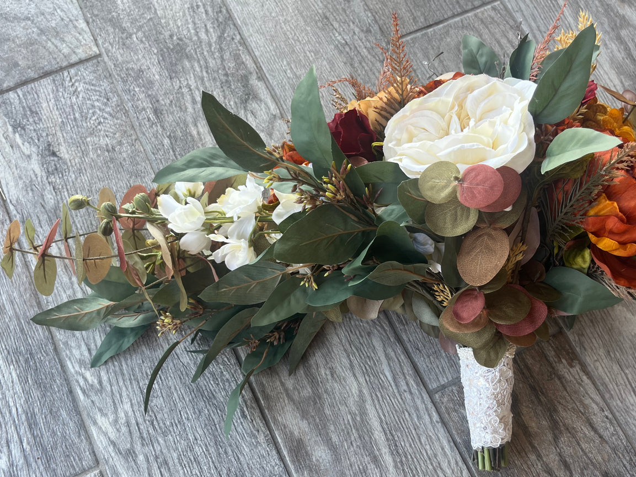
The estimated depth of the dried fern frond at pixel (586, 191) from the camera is 22.9 inches.
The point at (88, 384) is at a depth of 34.1 inches.
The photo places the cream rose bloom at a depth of 22.9 inches.
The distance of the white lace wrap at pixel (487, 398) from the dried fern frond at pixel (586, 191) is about 10.7 inches.
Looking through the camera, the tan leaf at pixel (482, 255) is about 22.8 inches away.
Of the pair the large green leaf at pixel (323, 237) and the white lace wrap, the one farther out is the white lace wrap.
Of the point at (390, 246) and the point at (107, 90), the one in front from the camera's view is the point at (390, 246).
